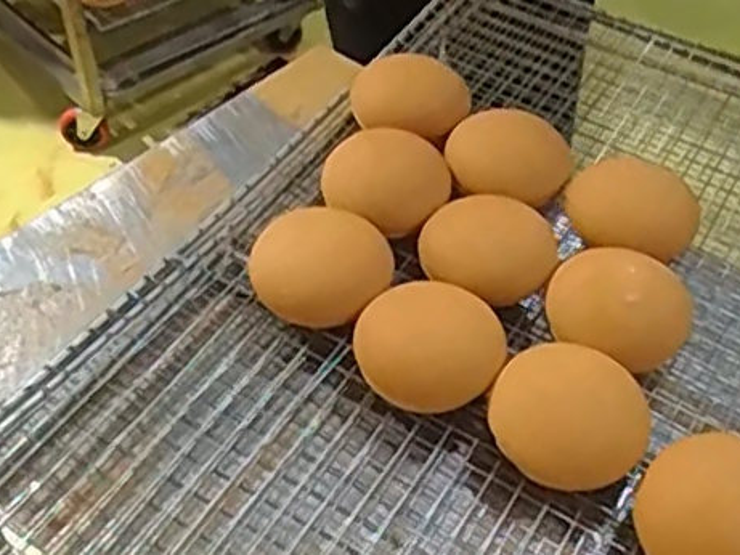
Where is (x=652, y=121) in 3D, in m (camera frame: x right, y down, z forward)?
(0.249, -0.138, 0.841)

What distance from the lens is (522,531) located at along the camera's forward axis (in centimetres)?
58.9

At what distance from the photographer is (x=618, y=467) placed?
1.928ft

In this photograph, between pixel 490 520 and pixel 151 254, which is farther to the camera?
pixel 151 254

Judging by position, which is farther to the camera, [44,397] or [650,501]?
[44,397]

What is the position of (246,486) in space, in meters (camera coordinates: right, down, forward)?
(-0.078, 0.133, 0.609)

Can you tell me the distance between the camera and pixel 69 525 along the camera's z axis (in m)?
0.588

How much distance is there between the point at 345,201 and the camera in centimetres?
72.5

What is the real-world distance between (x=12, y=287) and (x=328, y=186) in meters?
0.249

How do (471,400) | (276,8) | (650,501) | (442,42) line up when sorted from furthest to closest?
(276,8) → (442,42) → (471,400) → (650,501)

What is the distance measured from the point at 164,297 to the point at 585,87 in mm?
425

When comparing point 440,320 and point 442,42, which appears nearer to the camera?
point 440,320

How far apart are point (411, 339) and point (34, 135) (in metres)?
1.677

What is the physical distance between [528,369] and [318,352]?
148 millimetres

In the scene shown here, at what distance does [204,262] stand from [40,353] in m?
0.132

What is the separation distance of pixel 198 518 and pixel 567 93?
502mm

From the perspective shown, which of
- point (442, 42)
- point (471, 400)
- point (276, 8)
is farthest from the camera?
point (276, 8)

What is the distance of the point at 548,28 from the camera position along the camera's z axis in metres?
0.908

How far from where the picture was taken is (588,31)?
0.899 meters

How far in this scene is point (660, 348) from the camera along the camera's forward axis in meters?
0.636

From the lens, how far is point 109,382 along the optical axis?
0.649 meters

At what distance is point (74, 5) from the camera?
1.798 meters

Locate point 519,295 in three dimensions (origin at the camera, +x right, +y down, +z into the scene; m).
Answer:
(0.108, 0.013, 0.689)
